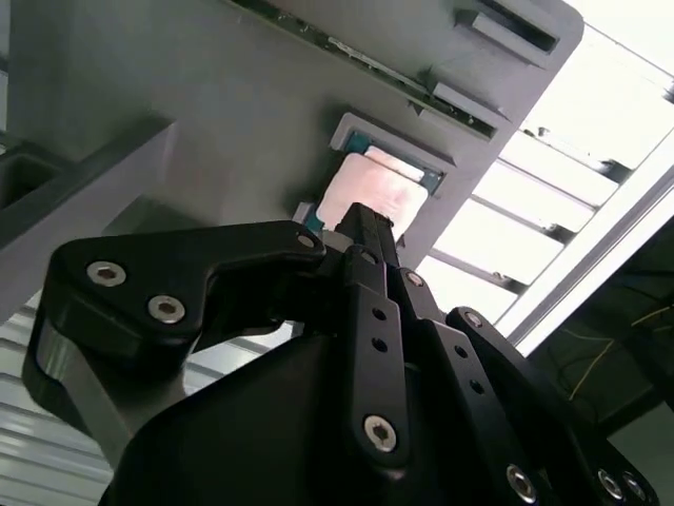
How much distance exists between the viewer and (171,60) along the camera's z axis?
18.1cm

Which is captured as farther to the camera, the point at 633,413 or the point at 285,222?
the point at 633,413

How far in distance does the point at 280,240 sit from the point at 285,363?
40 millimetres

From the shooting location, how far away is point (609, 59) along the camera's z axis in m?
0.178

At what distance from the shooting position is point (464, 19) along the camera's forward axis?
16.4cm

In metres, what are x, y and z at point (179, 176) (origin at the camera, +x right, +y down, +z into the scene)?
(-0.079, -0.037, 0.209)

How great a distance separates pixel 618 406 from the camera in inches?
59.57

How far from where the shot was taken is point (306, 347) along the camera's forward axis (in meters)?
0.085

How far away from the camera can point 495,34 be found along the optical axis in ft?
0.483

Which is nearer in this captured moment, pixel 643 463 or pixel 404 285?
pixel 404 285

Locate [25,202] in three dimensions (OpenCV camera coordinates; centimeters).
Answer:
(-8.9, -1.4, 11.8)

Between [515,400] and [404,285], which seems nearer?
[515,400]

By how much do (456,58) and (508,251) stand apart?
0.109m

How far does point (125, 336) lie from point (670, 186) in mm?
249

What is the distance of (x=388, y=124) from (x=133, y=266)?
0.143 m

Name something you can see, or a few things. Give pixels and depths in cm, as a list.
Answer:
- grey tray (212,105): 19.0 cm
- cpu (363,189): 19.2 cm

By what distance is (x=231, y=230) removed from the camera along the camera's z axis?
0.343 feet

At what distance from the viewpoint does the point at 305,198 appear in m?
0.209
